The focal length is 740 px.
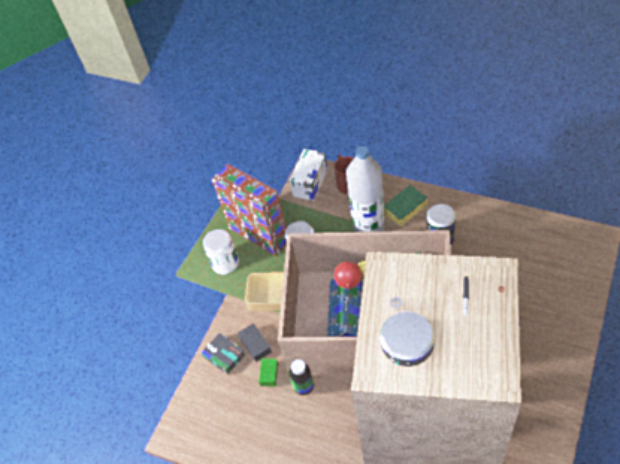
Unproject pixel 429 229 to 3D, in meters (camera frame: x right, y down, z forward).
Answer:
(0.313, -0.008, 1.923)

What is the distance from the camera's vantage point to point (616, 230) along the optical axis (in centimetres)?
194.1

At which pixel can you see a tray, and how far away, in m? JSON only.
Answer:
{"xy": [265, 291], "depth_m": 1.955}

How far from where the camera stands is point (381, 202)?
1925mm

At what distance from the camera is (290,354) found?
67.97 inches

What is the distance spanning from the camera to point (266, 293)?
6.404 feet

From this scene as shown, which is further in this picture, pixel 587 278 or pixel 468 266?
pixel 587 278

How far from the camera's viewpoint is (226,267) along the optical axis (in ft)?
6.503

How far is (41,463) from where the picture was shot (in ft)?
8.086

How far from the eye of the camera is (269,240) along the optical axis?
196.9 cm

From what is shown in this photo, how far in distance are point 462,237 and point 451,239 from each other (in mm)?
49

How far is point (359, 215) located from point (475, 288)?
757mm

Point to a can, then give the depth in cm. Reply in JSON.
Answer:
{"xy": [407, 339], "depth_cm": 113.3}

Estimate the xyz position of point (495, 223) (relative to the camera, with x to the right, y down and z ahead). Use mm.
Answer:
(506, -24, 2002)

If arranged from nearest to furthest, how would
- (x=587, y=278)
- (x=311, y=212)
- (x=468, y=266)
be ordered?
(x=468, y=266) < (x=587, y=278) < (x=311, y=212)

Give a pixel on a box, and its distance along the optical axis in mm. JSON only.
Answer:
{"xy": [251, 209], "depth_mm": 1897}

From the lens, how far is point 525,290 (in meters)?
1.868

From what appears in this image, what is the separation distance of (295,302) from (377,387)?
775 mm

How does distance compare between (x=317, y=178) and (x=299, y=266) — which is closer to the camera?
(x=299, y=266)

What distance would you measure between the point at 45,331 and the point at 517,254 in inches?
69.70
